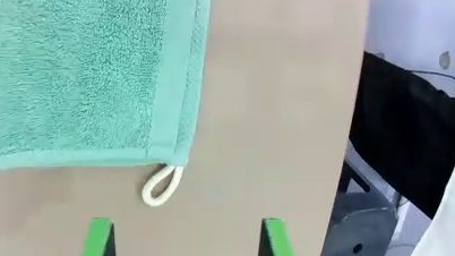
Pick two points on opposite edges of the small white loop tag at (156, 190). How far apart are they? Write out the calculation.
Physical size ≈ 3.0 cm
Edges: (146, 204), (177, 166)
Size in the image = √((177 - 146)² + (204 - 166)²) = 49 px
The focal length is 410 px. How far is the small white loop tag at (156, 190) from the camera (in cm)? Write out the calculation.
Distance = focal length · physical size / size in the image = 410 · 3.0 / 49 = 25.1 cm
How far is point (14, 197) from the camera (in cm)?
23.1
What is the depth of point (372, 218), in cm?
101.4
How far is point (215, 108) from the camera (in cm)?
24.7
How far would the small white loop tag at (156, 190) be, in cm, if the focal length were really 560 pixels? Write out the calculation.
Distance = focal length · physical size / size in the image = 560 · 3.0 / 49 = 34.3 cm
